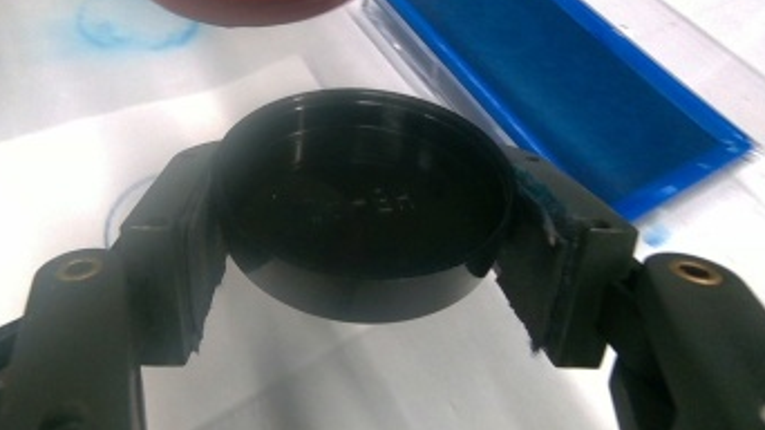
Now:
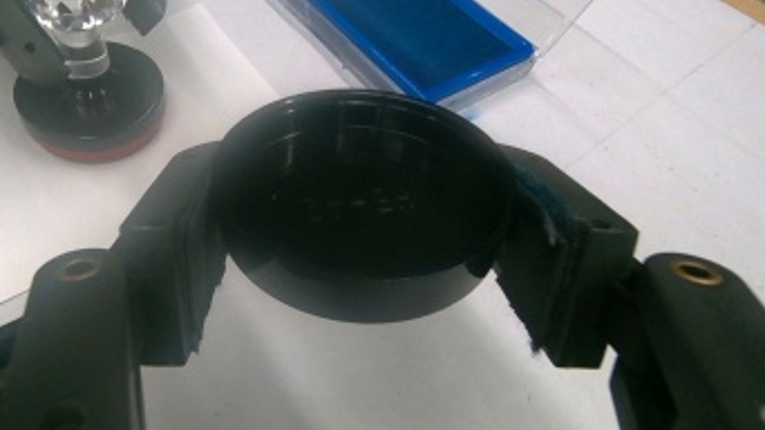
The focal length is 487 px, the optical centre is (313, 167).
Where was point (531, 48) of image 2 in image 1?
[748, 143]
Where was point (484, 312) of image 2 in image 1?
out of view
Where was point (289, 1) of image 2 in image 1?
[409, 52]
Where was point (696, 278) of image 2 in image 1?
on the gripper
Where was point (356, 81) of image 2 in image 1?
hidden
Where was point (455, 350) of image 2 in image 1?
out of view
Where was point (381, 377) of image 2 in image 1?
out of view
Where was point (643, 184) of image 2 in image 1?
out of view
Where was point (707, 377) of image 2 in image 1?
on the gripper
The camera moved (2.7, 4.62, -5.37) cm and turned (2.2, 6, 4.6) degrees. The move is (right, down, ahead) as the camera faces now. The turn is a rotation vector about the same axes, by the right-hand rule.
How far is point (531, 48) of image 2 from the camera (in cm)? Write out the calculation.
In image 1: (748, 143)
Lens distortion: small
With the camera's turn undone = (748, 143) rotated by (-2.2, -6, -4.6) degrees = (661, 133)
Parallax in x = 661 − 531 = 130 px
Pixels from centre = 661 − 313 = 348 px
Depth = (focal length × move right − pixels from centre × move ahead) ÷ parallax = (487 × 2.7 − 348 × (-5.37)) ÷ 130 = (1314.9 − (-1868.76)) ÷ 130 = 3183.66 ÷ 130 = 24.5 cm
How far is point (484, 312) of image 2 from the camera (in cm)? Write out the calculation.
In image 1: out of view, so can't triangulate
Estimated depth ≈ 16.8 cm
